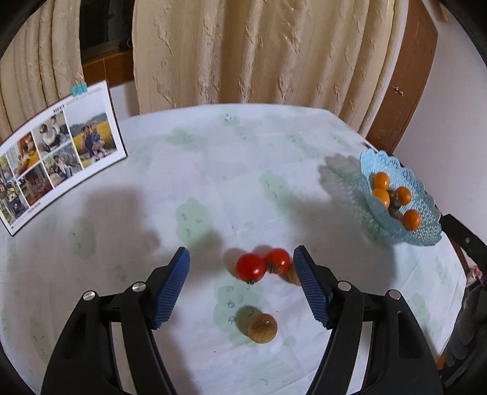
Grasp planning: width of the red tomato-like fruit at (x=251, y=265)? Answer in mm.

I'd put it at 27 millimeters.

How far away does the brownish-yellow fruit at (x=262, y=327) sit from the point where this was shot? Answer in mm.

It's roughly 127 millimeters from the lens.

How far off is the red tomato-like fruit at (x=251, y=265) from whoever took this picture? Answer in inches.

That's 6.3 inches.

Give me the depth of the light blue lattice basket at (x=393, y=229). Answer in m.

Around 0.193 meters.

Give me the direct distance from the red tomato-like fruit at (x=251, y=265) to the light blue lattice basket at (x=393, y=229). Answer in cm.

Just about 20.3 centimeters.

